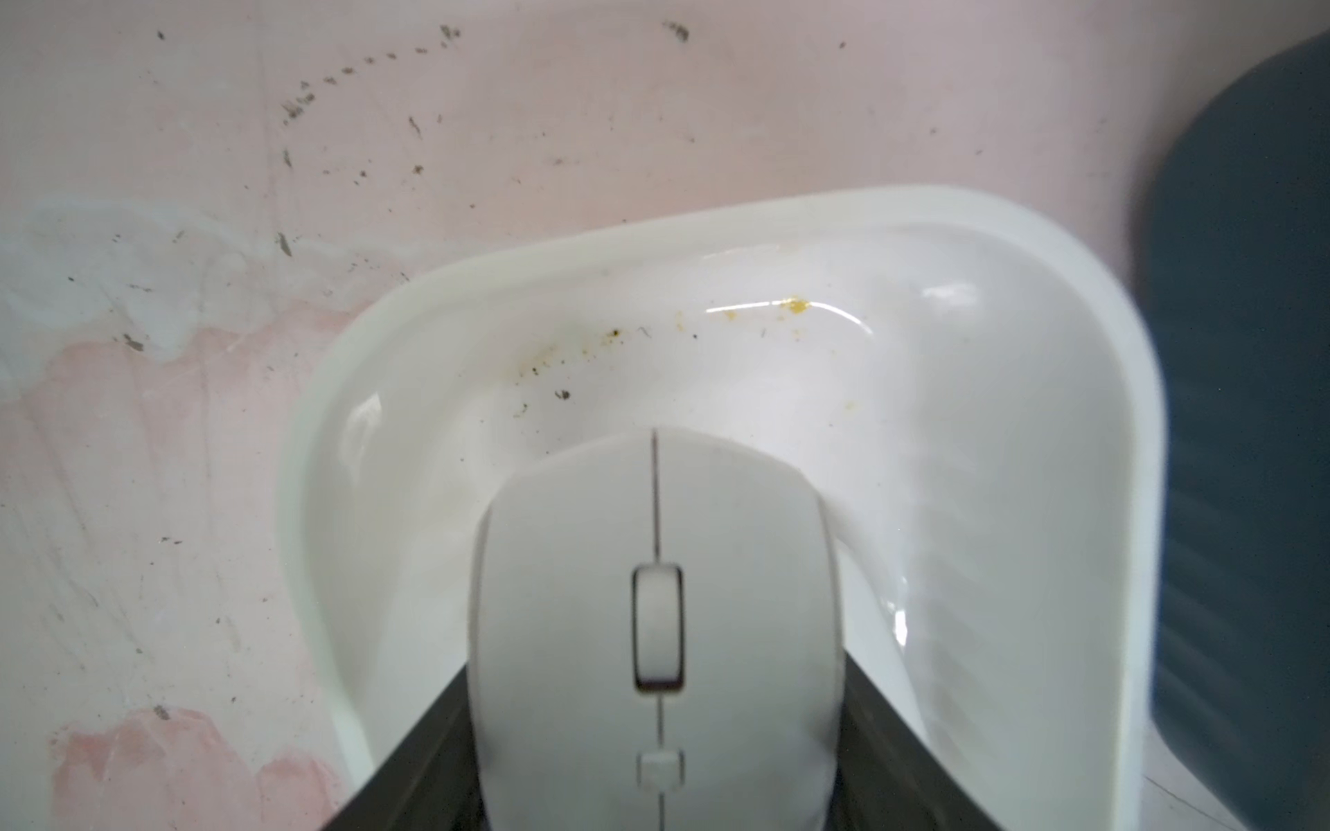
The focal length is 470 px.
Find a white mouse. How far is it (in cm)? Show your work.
Pixel: (658, 662)
Edge pixels: (470, 630), (841, 630)
Apparent span = 841 − 470 = 371 px
Real span ≈ 5.4 cm
Distance from the camera = focal length × real span ÷ apparent span = 470 × 5.4 ÷ 371 = 6.8 cm
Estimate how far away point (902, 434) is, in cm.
15.2
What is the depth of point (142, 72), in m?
0.128
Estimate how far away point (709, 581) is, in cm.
6.6
